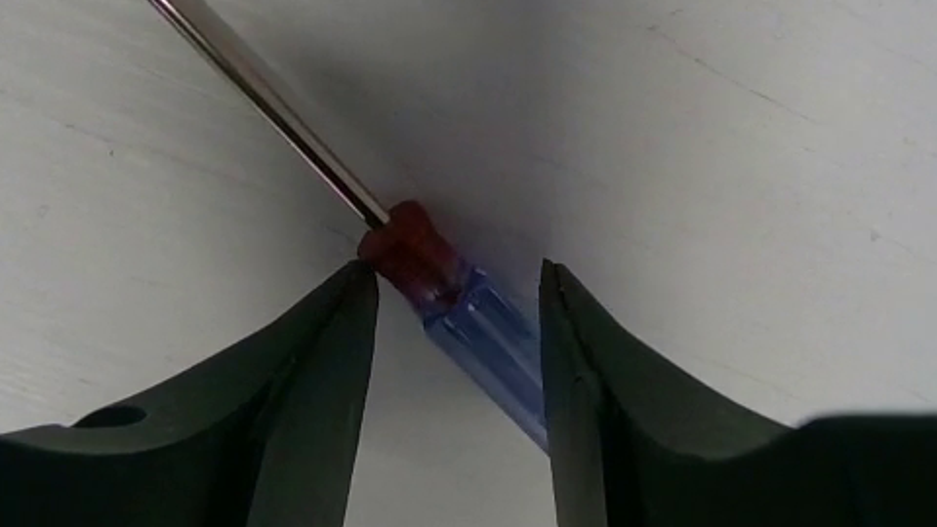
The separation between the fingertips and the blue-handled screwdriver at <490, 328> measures 12 millimeters.
